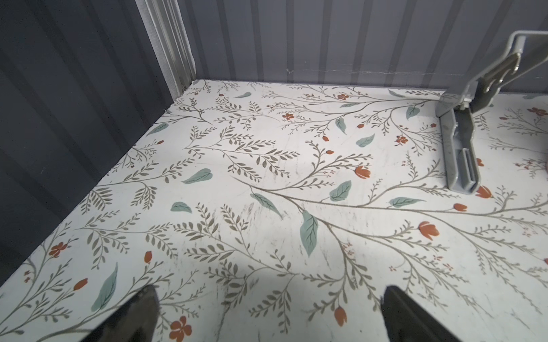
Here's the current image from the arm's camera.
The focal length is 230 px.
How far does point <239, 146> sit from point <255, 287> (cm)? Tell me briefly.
The estimated distance from point <239, 146> to point <255, 287> is 15.5 cm.
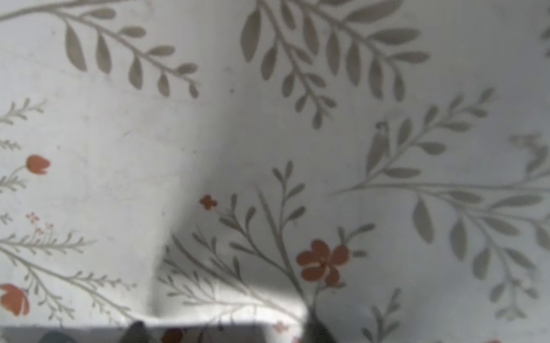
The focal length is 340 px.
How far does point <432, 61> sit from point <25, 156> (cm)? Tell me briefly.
The estimated distance from point <432, 61> to point <25, 156> is 10.2 cm.
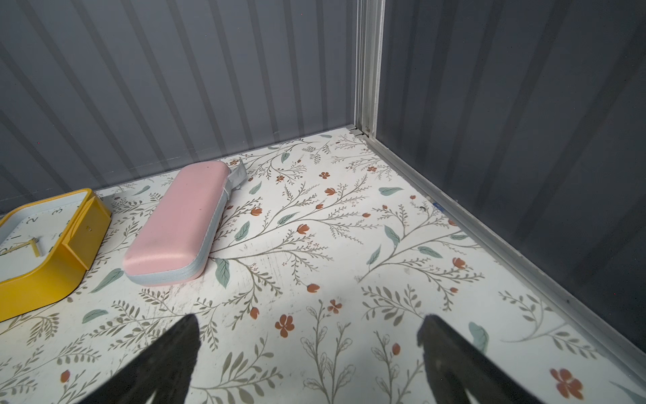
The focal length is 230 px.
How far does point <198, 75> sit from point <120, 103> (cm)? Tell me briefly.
The estimated distance from point <198, 75> to point <120, 103> is 12.7 cm.
